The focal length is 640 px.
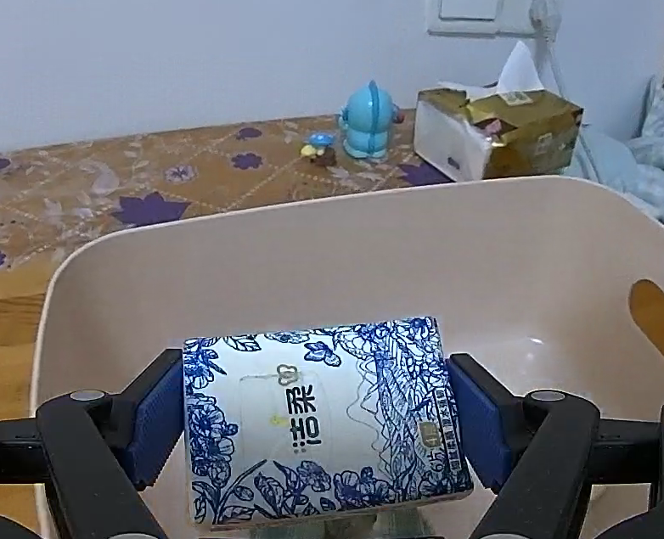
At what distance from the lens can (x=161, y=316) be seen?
0.30 m

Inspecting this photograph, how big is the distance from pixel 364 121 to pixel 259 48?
0.13 metres

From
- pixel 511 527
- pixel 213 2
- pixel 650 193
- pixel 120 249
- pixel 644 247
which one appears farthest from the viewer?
pixel 650 193

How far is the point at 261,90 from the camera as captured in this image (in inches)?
24.32

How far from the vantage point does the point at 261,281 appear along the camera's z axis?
31.3cm

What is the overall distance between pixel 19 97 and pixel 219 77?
0.20 m

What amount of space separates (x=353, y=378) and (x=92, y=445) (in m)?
0.07

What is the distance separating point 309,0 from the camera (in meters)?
0.57

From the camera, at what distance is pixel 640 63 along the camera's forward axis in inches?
29.68

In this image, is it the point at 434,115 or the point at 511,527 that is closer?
the point at 511,527

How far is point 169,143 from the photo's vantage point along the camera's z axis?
1.928 feet

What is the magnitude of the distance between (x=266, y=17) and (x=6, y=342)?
1.254ft

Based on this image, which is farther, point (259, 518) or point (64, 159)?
point (64, 159)

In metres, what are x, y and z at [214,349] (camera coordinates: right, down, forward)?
(-0.026, 0.018, 0.139)

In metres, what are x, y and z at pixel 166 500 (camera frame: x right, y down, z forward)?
(-0.078, 0.112, 0.284)

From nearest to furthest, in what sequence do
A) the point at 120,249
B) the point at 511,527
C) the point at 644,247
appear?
the point at 511,527
the point at 120,249
the point at 644,247

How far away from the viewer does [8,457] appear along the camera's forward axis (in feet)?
0.29

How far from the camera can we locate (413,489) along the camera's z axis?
5.07 inches

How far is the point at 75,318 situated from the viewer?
259mm

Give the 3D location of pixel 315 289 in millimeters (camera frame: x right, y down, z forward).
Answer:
(-9, 10, 327)

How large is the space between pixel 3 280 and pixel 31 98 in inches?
8.55

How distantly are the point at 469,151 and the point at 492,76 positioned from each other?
0.21m
